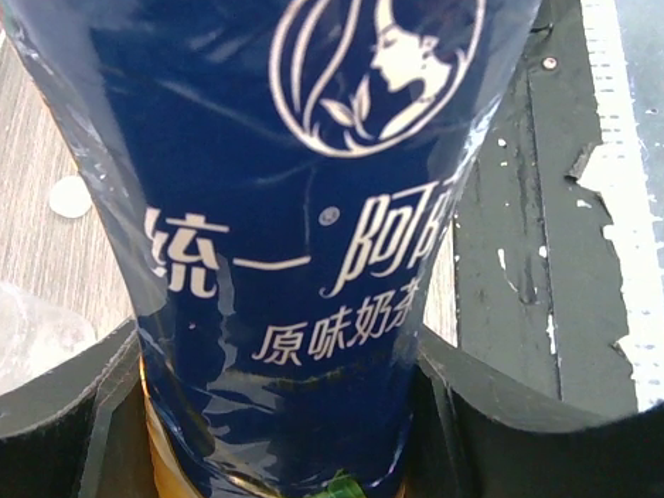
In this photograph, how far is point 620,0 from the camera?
442 mm

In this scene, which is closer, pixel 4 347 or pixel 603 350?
pixel 4 347

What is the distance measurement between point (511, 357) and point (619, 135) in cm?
17.9

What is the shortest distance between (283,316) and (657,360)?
1.183 ft

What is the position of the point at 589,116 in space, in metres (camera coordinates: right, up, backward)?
(0.184, 0.095, -0.410)

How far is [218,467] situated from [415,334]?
0.123 ft

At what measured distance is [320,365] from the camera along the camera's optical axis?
0.233ft

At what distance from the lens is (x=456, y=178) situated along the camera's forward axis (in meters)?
0.063

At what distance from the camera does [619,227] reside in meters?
0.383

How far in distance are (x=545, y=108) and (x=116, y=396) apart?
39.9 cm

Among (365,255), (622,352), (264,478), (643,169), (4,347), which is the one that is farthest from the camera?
(643,169)

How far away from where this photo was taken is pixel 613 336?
0.360 m

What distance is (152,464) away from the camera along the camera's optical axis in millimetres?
104

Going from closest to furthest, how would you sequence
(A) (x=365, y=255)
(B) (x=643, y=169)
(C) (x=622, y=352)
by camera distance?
(A) (x=365, y=255) → (C) (x=622, y=352) → (B) (x=643, y=169)

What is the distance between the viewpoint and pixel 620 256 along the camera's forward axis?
37.6 centimetres

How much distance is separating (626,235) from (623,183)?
0.038 meters

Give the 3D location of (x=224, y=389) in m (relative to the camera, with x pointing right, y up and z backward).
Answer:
(-0.015, -0.019, -0.074)

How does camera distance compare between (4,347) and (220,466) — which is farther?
(4,347)

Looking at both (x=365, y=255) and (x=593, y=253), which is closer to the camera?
(x=365, y=255)

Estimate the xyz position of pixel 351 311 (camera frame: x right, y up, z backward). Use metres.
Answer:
(0.002, -0.007, -0.066)

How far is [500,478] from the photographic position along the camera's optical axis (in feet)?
0.215

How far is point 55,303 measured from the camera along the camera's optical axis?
0.404 m
